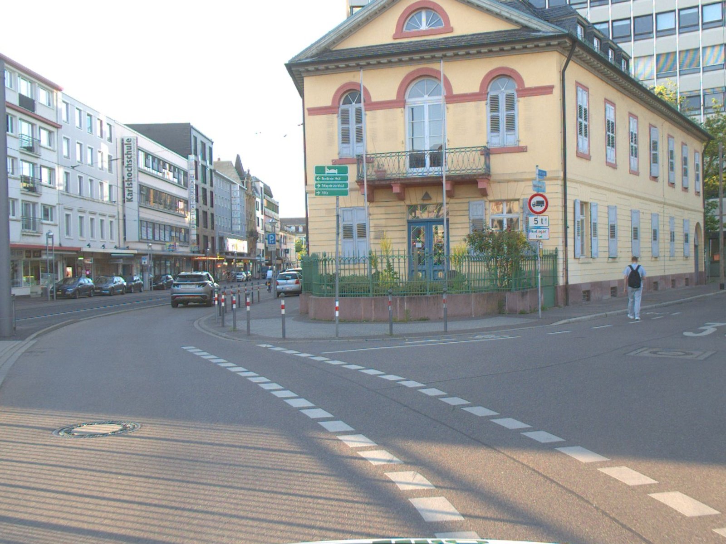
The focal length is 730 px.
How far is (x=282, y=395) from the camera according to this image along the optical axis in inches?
344

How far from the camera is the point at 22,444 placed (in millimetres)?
6362

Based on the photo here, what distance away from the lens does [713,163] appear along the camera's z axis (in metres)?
48.1

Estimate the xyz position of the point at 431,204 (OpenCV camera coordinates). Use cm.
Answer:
(268, -252, 2841)

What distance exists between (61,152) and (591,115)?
46.2 metres

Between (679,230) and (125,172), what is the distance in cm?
5408

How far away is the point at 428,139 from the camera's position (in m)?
26.8

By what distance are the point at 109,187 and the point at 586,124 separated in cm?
5392

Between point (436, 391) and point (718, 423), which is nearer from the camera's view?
point (718, 423)

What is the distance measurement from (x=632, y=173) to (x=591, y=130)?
576 cm

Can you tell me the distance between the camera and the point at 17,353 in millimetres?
14095

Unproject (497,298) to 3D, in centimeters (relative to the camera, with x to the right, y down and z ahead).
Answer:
(409, 78, 2209)

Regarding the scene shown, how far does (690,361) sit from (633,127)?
24.4m

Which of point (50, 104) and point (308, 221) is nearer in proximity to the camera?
point (308, 221)

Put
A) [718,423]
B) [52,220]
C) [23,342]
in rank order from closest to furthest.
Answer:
[718,423], [23,342], [52,220]

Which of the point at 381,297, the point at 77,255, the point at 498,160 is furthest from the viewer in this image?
the point at 77,255

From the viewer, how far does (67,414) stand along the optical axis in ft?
25.2

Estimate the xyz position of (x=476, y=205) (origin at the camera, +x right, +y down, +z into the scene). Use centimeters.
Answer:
(406, -226, 2604)

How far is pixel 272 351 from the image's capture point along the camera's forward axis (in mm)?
13593

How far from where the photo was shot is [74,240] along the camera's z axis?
62412 mm

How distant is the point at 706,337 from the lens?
1410 centimetres

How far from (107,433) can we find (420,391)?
3769 mm

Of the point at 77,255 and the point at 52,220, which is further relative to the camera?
the point at 77,255
